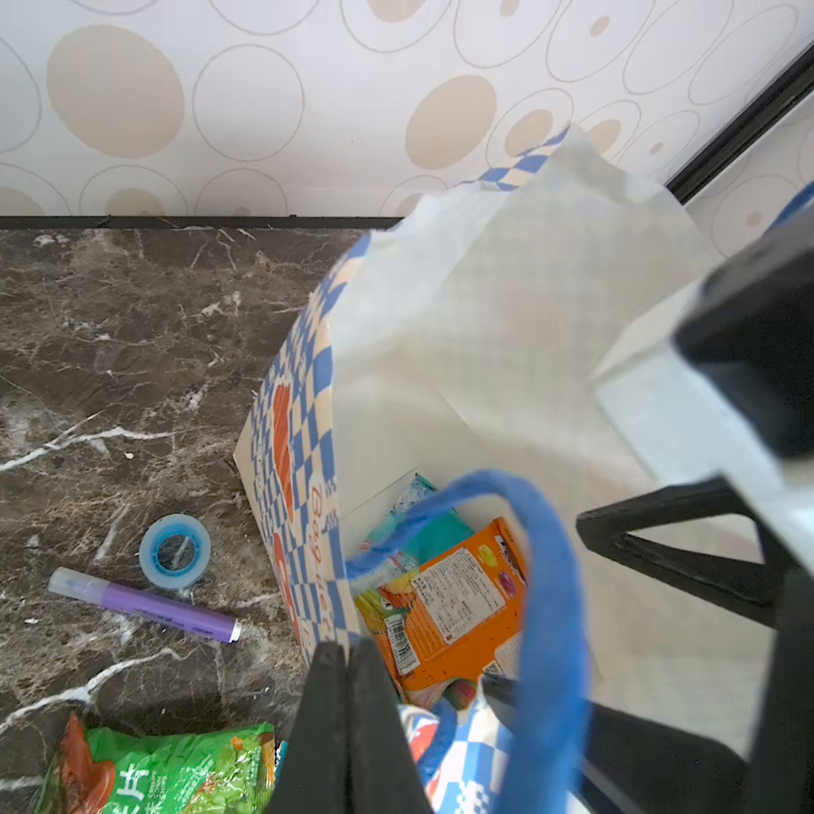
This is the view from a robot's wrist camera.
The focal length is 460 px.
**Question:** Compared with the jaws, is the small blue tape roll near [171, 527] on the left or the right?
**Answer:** It's left for the small blue tape roll near [171, 527].

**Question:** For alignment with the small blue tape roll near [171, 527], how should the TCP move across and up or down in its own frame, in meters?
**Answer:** To center the small blue tape roll near [171, 527] on the tool axis, the gripper moves 0.129m left and 0.139m down.

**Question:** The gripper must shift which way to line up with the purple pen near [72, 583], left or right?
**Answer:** That's left.

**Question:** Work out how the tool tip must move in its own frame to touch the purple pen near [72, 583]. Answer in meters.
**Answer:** In gripper coordinates, the offset from the fingertips to the purple pen near [72, 583] is 0.189m left, 0.156m down and 0.166m forward.

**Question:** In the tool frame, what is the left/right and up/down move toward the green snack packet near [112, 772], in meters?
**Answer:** The sideways and vertical offset from the gripper's axis to the green snack packet near [112, 772] is 0.134m left and 0.207m down.

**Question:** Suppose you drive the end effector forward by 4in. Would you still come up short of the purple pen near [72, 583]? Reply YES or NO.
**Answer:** YES

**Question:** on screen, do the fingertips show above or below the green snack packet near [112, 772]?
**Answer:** The fingertips appear above the green snack packet near [112, 772] in the photo.

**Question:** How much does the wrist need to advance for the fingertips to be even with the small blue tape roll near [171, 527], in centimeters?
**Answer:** 20.0cm or so.

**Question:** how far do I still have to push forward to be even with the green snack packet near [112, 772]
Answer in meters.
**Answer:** That'd be 0.082m.

